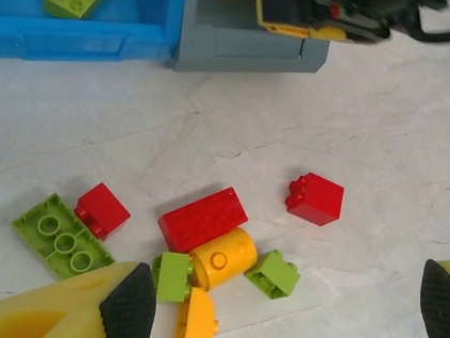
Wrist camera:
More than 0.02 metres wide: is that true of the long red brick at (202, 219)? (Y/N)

Y

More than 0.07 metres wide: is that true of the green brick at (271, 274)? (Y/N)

N

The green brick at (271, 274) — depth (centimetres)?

32

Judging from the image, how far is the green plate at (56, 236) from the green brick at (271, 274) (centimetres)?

15

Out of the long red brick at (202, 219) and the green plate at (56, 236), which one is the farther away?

long red brick

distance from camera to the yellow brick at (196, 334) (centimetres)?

28

